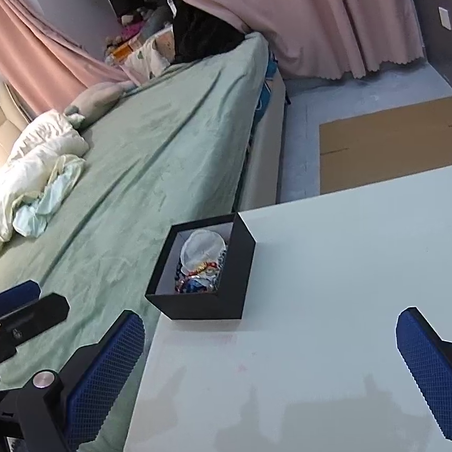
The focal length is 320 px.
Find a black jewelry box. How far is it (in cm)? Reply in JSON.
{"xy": [222, 303], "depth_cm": 33.4}
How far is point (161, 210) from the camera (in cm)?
59.4
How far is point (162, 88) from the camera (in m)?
1.360
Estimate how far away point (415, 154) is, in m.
1.070
